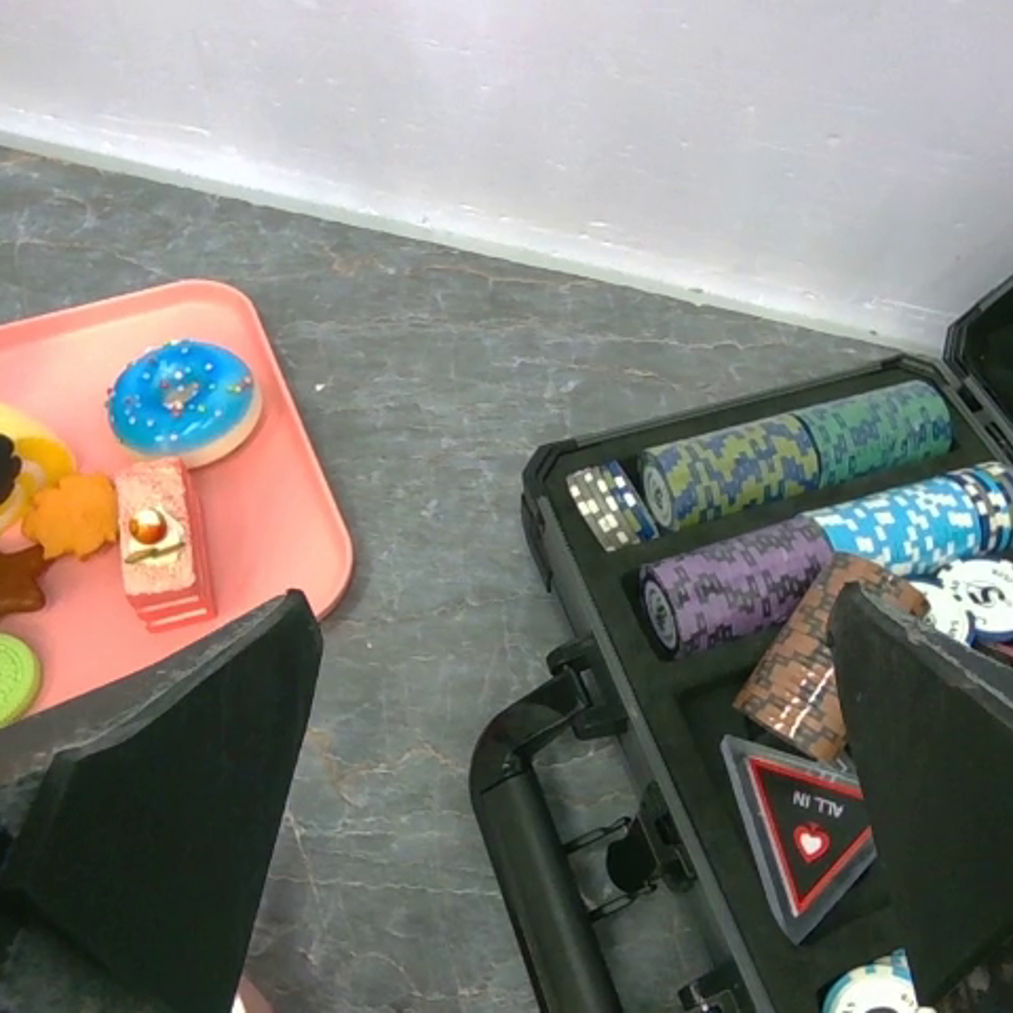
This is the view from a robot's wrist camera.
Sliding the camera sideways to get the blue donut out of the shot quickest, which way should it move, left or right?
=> Right.
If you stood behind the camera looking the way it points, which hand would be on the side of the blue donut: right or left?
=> Left.
